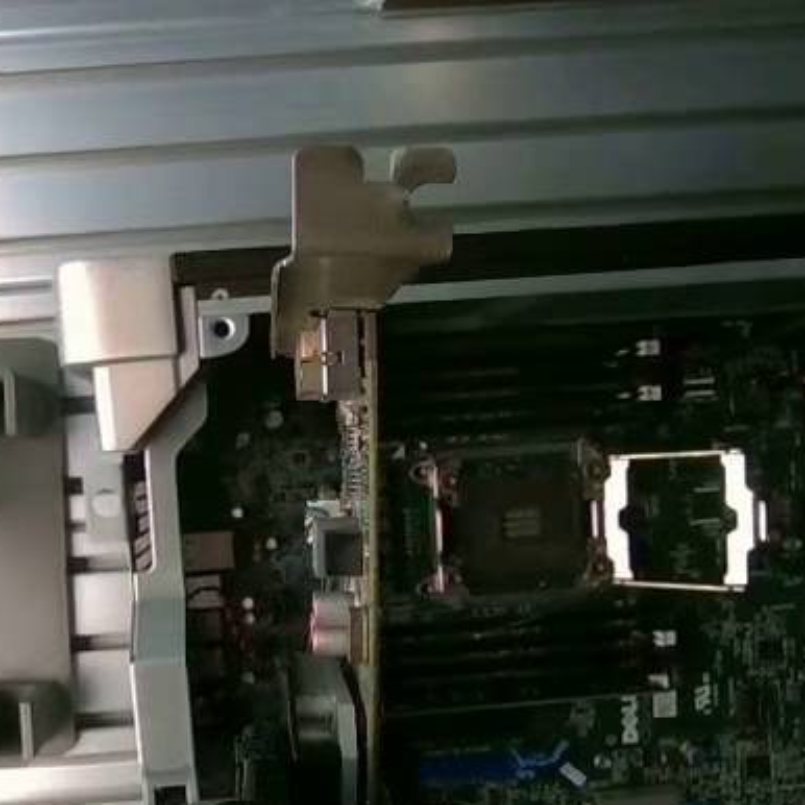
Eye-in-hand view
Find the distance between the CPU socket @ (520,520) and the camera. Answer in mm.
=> 393 mm
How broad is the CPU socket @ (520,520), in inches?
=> 3 in
